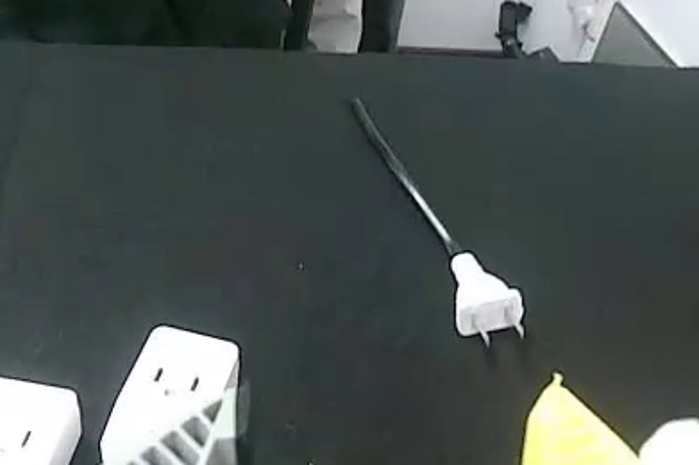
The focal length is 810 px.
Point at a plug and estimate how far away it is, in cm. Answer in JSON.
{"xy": [488, 308], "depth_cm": 29.3}
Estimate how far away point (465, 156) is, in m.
0.376
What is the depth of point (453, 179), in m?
0.363
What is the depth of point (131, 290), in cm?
29.9
